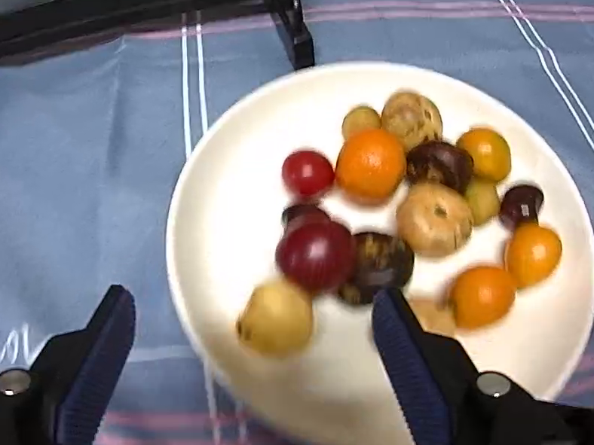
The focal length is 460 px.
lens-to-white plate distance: 8 inches
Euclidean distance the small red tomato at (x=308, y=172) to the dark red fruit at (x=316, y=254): 3 inches
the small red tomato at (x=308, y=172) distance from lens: 11 inches
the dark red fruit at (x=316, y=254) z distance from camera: 8 inches
